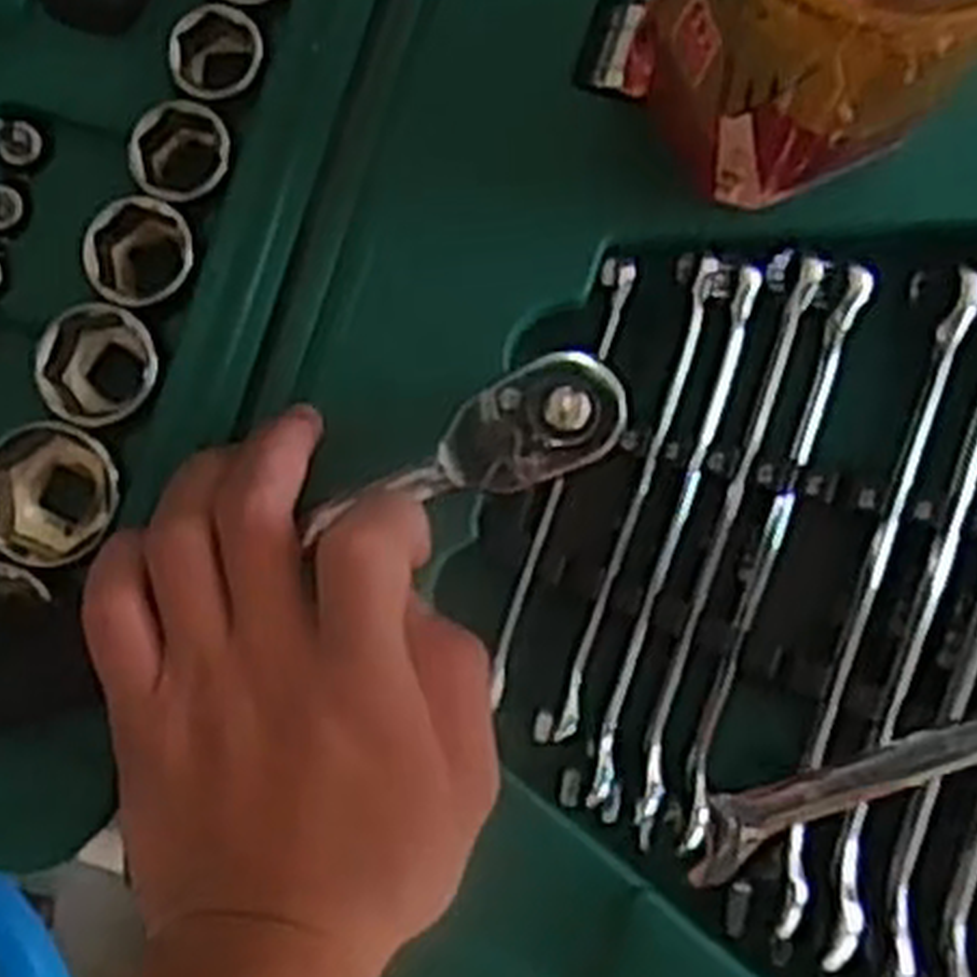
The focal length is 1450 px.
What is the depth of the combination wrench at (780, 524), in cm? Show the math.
Edges: (861, 266), (680, 848)
True size parallel to the image plane ≈ 16.8 cm
Apparent size = √((861 - 680)² + (848 - 266)²) = 609 px
Distance = focal length · true size / apparent size = 1450 · 16.8 / 609 = 40.0 cm
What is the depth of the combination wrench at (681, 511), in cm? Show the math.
Edges: (748, 265), (597, 808)
True size parallel to the image plane ≈ 15.7 cm
Apparent size = √((748 - 597)² + (808 - 265)²) = 564 px
Distance = focal length · true size / apparent size = 1450 · 15.7 / 564 = 40.4 cm
